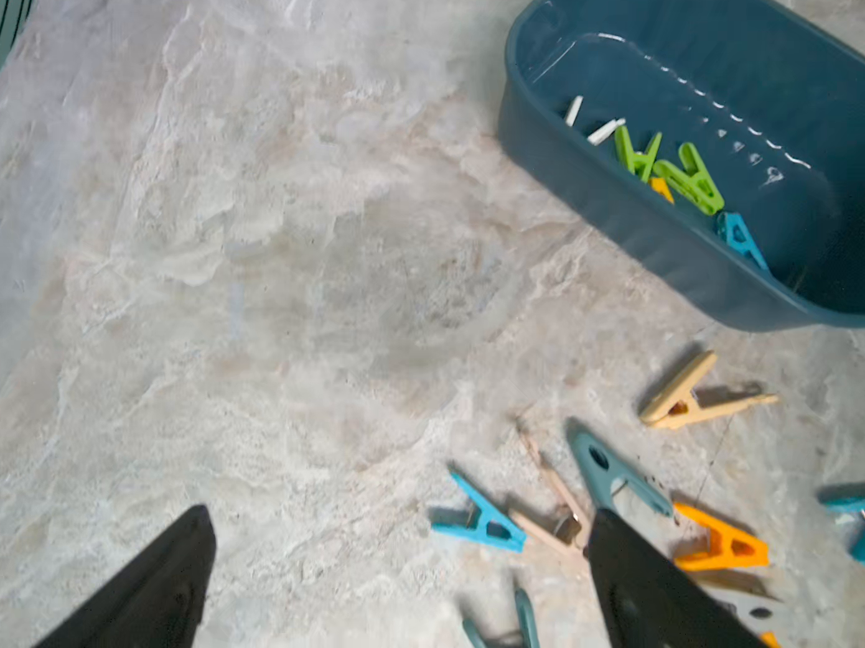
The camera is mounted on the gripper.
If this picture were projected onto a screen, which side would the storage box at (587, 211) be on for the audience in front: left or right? Right.
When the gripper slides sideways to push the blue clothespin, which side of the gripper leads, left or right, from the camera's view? Right.
